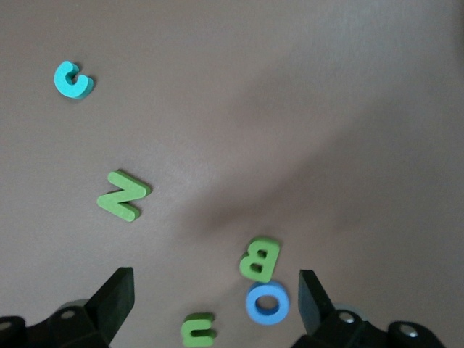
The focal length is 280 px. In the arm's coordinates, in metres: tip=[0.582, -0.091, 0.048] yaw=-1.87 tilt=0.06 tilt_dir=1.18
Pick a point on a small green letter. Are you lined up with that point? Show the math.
Small green letter: at (258, 262)
Spot straight below the gripper: (224, 252)
Offset right in the picture ≈ 0.026 m
Offset up in the picture ≈ -0.005 m
Picture right, in the arm's axes = (cos(yaw), sin(yaw)) = (cos(-1.87), sin(-1.87)) = (-0.295, -0.956)
Picture up, in the arm's axes = (-sin(yaw), cos(yaw)) = (0.956, -0.295)
Move = offset right × picture right + offset up × picture up = 0.026 × (-0.295, -0.956) + (-0.005) × (0.956, -0.295) = (-0.012, -0.023) m
New position = tip + move = (0.582, -0.091) + (-0.012, -0.023) = (0.570, -0.114) m
Length of the move = √((-0.012)² + (-0.023)²) = 0.026 m
Lined up (within 0.02 m)? 0.026 ≥ 0.02, so no
